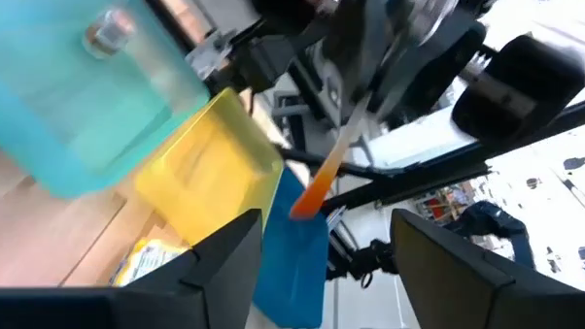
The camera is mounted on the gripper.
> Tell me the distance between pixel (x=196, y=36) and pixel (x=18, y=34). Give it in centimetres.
33.8
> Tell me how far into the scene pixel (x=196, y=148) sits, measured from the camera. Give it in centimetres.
52.4
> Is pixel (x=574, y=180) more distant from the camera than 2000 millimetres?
Yes
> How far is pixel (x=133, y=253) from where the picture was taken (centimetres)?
33.6
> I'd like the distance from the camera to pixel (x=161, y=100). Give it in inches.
19.5
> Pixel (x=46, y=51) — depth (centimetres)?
36.3
